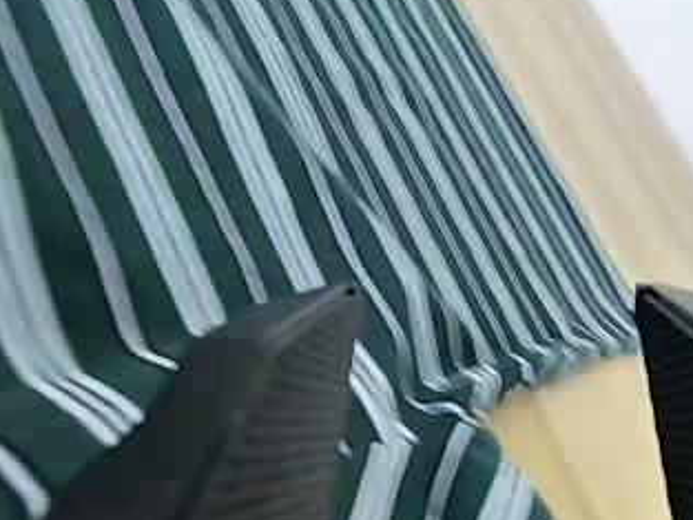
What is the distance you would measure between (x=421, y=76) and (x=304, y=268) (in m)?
0.180

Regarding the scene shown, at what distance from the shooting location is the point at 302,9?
29.7 cm

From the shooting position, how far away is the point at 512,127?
39.4cm

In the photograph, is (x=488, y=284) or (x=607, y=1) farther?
(x=607, y=1)

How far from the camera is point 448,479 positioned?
18.9 centimetres

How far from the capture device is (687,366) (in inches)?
2.92

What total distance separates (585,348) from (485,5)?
0.260 m

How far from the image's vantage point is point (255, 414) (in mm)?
69

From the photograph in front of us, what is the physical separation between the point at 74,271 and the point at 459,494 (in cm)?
11.6

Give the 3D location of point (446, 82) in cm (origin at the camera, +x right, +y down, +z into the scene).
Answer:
(5.5, -9.7, 36.2)

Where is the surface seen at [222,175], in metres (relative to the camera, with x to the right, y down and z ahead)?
(-0.036, -0.025, 0.202)

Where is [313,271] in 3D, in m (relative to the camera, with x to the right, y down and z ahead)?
(-0.010, 0.003, 0.208)

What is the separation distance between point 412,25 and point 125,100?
21.7cm

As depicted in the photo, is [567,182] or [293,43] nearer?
[293,43]

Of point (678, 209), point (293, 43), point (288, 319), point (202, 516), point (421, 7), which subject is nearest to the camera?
point (202, 516)

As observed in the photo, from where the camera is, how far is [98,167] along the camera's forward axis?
175 millimetres

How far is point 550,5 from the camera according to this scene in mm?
534

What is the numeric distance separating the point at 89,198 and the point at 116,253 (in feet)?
0.049

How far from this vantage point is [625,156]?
19.62 inches

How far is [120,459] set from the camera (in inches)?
2.56

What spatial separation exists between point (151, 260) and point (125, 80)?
0.057 metres

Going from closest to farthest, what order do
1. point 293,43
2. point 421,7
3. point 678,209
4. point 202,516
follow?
point 202,516
point 293,43
point 421,7
point 678,209
